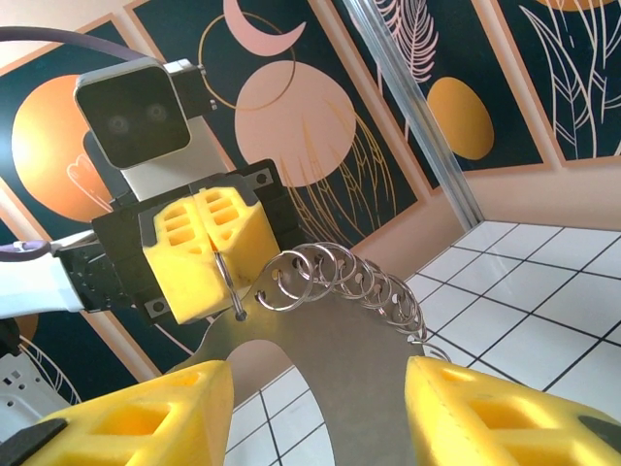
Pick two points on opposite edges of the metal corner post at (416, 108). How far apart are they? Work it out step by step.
True span ~ 5.0 cm
Endpoints: (405, 115), (426, 103)
Span in the image = sqrt((426 - 405)**2 + (115 - 103)**2) = 24 px
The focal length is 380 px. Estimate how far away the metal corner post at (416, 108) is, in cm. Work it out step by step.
Depth = focal length * true span / span in the image = 380 * 5.0 / 24 = 79.2 cm
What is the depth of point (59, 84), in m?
0.663
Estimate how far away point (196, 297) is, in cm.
14.1
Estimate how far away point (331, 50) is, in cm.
79.0
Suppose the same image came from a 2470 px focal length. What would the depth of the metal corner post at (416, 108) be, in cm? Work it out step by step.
Depth = focal length * true span / span in the image = 2470 * 5.0 / 24 = 514.6 cm
